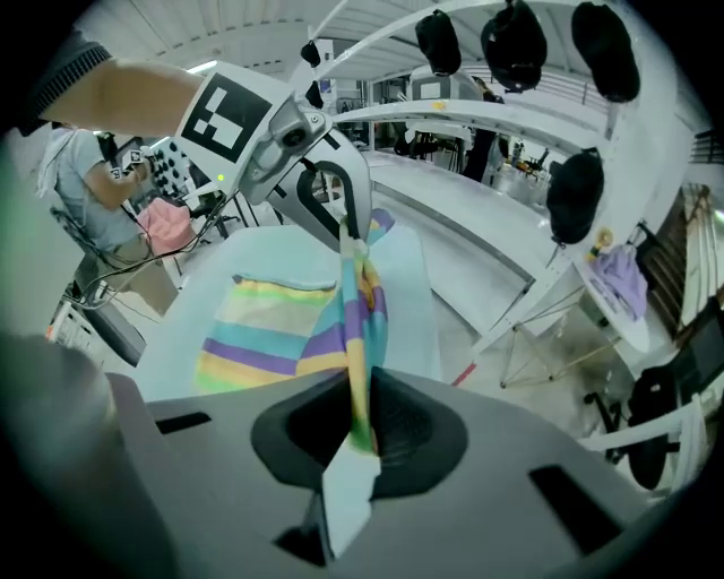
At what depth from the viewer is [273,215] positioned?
2.106 metres

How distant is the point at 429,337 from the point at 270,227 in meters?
0.555

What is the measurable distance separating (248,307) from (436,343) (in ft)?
1.107

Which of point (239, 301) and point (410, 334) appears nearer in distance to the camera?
point (410, 334)

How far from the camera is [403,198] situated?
5.473 feet

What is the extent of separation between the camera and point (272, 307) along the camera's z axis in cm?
28.7

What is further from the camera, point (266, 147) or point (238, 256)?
point (238, 256)

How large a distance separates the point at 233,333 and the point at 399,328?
0.285 metres

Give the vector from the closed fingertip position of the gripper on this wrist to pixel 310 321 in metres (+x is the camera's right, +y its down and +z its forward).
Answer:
(-0.079, 0.006, 0.158)

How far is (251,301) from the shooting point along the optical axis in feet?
0.979

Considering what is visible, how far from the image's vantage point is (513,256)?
19.61 inches

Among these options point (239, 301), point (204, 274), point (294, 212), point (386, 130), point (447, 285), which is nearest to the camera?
point (294, 212)

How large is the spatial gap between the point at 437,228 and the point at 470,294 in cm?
69.5

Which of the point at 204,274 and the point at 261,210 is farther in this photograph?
the point at 261,210

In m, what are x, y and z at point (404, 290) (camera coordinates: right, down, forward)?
(0.076, 0.009, 0.314)

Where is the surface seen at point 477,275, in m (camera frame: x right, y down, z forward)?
(0.732, -0.064, 0.979)

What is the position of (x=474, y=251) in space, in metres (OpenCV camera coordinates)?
(0.825, -0.251, 1.134)

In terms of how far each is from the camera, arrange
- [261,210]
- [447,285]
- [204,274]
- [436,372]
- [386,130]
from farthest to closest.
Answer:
[386,130] > [261,210] > [447,285] > [204,274] > [436,372]

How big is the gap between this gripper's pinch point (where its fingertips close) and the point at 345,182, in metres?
0.150

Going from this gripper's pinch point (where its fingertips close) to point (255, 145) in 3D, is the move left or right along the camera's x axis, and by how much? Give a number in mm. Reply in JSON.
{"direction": "left", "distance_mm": 76}

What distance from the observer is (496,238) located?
53.8 cm

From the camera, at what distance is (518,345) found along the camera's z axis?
0.830m

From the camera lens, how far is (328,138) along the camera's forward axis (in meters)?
0.116

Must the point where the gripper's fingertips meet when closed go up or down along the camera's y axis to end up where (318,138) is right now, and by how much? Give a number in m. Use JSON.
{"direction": "up", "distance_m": 0.174}

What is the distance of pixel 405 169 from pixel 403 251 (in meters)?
1.014

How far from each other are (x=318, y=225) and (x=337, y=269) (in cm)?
21.1

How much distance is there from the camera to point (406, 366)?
0.726 feet
